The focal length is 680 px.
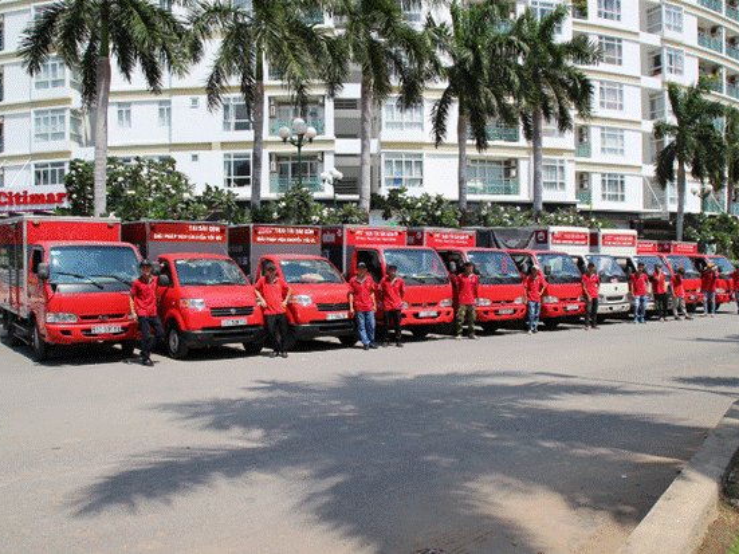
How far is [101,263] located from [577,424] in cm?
885

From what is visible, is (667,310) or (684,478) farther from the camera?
(667,310)

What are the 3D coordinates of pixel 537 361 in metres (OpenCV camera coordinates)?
(2.89, 1.46, 11.79)

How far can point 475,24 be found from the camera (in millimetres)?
28426

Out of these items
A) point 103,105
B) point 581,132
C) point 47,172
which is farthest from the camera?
point 581,132

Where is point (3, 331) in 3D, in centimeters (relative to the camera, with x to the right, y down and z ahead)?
(-870, 131, 1590)

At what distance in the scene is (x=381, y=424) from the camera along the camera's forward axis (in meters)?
7.10

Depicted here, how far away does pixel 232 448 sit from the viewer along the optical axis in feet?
20.3

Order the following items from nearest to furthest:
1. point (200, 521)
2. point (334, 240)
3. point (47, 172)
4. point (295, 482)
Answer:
point (200, 521), point (295, 482), point (334, 240), point (47, 172)

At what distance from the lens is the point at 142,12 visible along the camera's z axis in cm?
2001

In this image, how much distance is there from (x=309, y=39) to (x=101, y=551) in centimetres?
2067

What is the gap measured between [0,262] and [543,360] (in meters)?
11.7

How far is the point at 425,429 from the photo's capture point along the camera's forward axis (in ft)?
22.6

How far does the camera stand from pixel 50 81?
3988 centimetres

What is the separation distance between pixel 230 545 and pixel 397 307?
1051cm

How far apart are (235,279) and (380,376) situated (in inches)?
172

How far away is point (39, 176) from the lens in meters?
39.6

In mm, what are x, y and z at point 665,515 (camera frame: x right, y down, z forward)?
(1775, 1431, 4116)

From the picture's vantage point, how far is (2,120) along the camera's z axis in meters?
40.8

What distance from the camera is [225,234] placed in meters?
15.3

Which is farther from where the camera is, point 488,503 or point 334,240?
point 334,240

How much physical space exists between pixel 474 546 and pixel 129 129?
128 ft

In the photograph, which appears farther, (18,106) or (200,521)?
(18,106)
